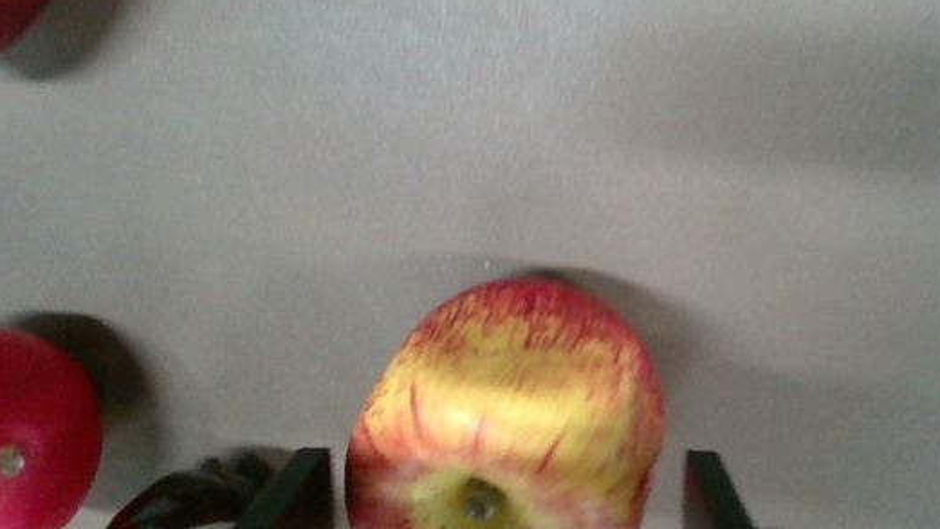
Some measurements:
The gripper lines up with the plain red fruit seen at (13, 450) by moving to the left.
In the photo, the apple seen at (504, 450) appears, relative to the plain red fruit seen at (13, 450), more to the right.
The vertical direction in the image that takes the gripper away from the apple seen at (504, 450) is down.
